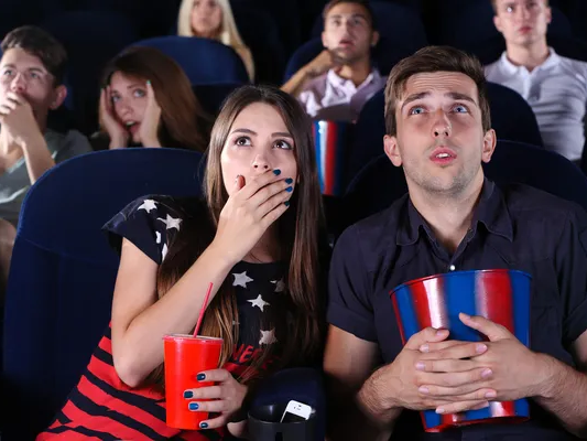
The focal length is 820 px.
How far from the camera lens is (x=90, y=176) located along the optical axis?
1188 millimetres

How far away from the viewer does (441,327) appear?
0.81m

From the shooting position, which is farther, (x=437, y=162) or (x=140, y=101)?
(x=140, y=101)

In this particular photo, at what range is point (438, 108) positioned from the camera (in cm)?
104

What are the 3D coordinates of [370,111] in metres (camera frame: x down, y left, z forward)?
(-0.20, -0.15, 1.55)

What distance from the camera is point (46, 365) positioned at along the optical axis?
3.62ft

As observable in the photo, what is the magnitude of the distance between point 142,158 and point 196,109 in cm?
58

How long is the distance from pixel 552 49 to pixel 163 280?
60.4 inches

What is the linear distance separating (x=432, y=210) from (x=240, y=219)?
250 mm

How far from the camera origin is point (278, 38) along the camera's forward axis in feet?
9.73

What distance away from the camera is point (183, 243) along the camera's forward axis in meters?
1.06

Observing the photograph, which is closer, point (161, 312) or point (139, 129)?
point (161, 312)

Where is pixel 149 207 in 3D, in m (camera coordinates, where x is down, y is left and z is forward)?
(-0.02, 0.19, 1.07)

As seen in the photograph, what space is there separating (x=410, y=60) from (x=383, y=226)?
0.22m

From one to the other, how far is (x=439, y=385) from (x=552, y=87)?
1.47 metres

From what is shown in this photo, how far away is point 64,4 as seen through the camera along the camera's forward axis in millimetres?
3318

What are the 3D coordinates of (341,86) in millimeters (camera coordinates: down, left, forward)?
(-362, -131, 2221)

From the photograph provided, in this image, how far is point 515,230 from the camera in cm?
103

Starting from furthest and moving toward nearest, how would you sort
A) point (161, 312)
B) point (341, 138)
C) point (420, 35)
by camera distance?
point (420, 35)
point (341, 138)
point (161, 312)

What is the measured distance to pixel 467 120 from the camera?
1.04m

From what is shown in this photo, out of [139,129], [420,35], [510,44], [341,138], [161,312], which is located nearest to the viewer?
[161,312]

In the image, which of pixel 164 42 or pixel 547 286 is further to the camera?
pixel 164 42

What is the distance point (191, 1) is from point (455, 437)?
2179 mm
